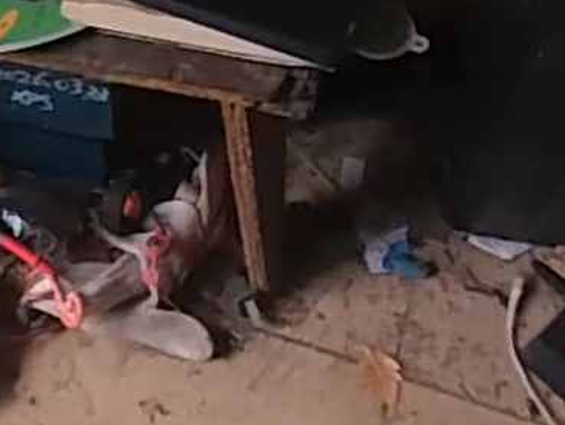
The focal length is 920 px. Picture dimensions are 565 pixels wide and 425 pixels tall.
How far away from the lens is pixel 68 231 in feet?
2.37

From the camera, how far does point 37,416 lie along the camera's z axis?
2.227 feet

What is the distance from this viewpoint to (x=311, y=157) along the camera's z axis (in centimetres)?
80.4

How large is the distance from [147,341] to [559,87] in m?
0.34

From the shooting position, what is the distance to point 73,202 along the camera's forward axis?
2.427 feet

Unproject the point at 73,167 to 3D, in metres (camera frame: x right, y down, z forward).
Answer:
(-0.171, -0.037, 0.735)

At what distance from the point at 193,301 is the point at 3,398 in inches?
6.50

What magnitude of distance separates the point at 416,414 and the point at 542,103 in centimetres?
26.1

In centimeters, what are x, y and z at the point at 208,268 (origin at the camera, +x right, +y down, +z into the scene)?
(-6.0, 4.5, 73.9)

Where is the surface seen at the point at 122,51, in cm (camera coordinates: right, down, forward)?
(-8.7, -8.8, 48.9)

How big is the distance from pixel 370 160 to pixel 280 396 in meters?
0.22

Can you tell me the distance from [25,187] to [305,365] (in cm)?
25.9

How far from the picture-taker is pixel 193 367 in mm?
712

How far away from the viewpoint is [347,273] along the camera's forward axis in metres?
0.77

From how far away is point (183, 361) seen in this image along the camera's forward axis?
71.3 centimetres

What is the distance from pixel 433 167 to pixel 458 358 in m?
0.17

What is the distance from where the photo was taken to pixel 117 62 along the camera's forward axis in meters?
0.49

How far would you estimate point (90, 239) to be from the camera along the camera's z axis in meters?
0.75
